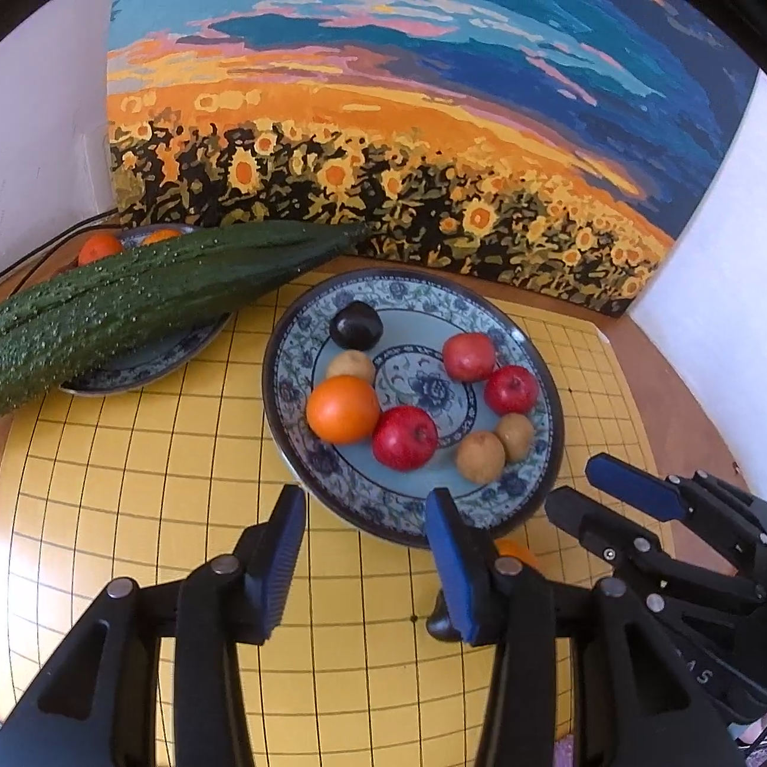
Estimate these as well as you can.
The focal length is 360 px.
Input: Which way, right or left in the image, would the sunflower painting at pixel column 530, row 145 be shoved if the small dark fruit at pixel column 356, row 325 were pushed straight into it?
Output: right
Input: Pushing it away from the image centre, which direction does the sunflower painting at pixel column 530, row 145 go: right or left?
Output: right
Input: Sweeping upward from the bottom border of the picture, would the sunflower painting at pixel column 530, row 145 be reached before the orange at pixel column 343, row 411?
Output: no
